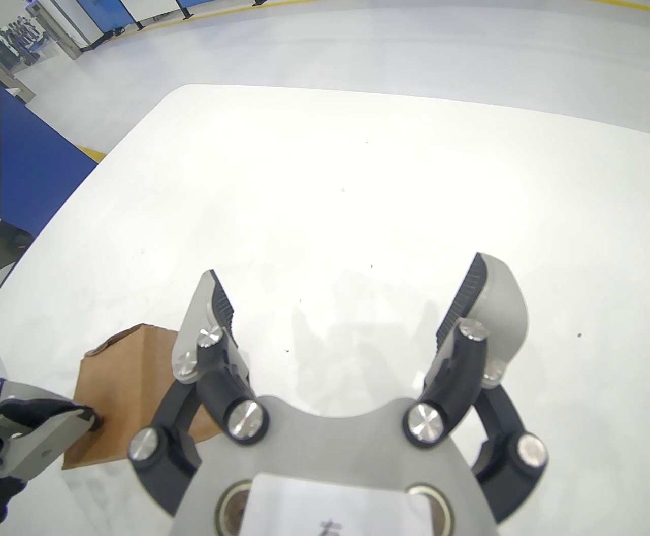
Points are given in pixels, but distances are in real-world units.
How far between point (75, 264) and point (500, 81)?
5.993ft

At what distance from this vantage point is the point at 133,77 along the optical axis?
2.623 meters

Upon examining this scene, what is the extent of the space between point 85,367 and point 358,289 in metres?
0.229

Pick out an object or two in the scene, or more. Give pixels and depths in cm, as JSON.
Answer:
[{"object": "white counter", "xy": [355, 153], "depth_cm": 31.3}]

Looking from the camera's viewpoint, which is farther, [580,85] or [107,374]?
[580,85]

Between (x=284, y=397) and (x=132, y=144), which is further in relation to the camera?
(x=132, y=144)

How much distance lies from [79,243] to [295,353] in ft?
1.355

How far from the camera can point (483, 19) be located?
155.1 centimetres

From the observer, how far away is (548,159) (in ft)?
0.819

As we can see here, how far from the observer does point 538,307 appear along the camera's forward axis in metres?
0.192

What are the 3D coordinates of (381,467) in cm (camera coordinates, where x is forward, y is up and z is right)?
(4.9, -4.4, 1.0)

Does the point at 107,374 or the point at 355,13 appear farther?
the point at 355,13

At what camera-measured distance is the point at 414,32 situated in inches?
65.13

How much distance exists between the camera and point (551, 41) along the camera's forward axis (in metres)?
1.306

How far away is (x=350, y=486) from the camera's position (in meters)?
0.046

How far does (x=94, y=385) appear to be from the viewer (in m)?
0.155

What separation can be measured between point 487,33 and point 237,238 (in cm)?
213.9

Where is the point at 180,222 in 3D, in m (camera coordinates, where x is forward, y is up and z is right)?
(0.327, 0.047, -0.208)
